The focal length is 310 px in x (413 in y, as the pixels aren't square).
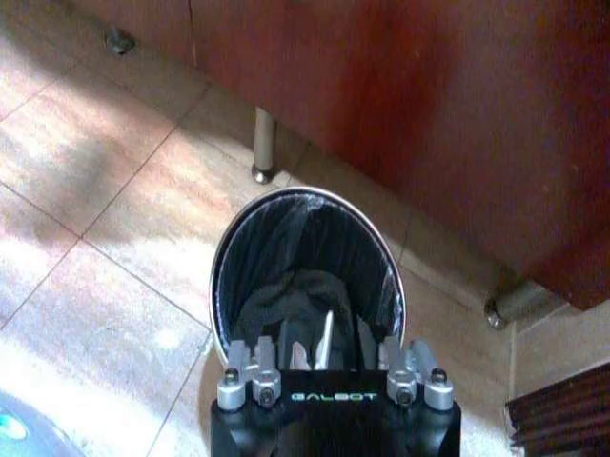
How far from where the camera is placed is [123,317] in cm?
57.4

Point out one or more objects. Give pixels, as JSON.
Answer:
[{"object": "trash bin", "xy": [242, 248]}]

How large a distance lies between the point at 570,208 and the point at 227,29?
560 mm

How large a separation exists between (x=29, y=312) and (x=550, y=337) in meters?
0.967

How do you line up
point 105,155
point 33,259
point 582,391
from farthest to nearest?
1. point 105,155
2. point 33,259
3. point 582,391

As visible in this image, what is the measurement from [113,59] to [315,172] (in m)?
0.596

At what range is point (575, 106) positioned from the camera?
0.367 m

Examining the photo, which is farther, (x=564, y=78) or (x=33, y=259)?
(x=33, y=259)

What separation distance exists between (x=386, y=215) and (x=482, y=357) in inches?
12.48

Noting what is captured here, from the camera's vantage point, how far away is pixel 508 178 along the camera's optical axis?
0.451m

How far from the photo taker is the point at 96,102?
0.765 metres

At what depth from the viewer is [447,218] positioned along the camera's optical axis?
53.6cm

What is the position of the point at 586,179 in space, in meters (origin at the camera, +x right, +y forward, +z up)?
(0.368, 0.405, 0.055)

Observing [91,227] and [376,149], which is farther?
[91,227]

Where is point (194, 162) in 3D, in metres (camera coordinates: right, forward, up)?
(-0.269, 0.744, 0.131)

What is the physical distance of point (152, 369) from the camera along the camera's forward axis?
0.547m

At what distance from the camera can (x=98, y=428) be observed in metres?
0.499

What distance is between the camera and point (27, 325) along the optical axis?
542mm
